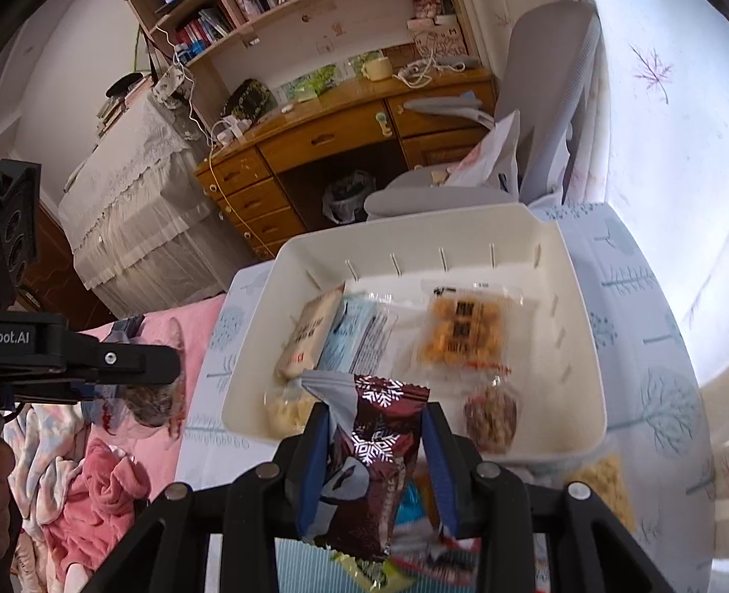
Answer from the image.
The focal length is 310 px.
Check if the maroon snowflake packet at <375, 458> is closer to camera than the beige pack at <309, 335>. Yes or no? Yes
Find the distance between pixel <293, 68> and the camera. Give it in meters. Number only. 1.195
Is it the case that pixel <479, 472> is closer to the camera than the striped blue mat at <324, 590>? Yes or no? Yes
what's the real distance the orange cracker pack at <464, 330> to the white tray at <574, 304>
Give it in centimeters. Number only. 10.3
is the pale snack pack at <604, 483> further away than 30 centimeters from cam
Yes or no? No
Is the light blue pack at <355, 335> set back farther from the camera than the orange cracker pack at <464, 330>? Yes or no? Yes
